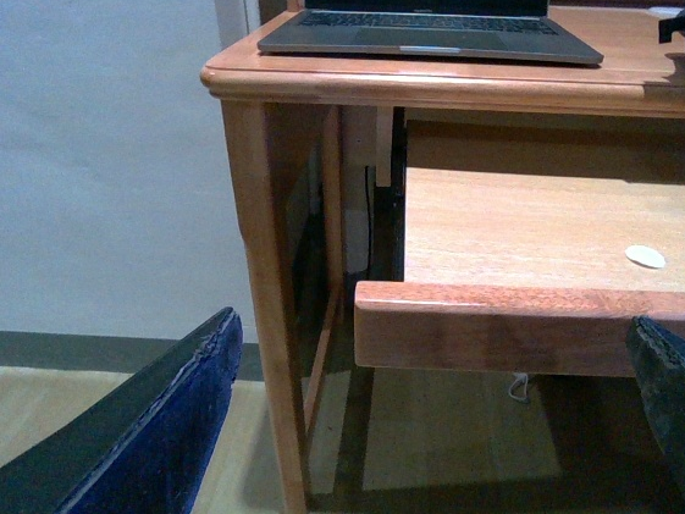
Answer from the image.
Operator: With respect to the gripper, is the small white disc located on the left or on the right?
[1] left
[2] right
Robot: 2
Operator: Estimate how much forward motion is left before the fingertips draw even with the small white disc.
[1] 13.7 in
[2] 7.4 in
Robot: 2
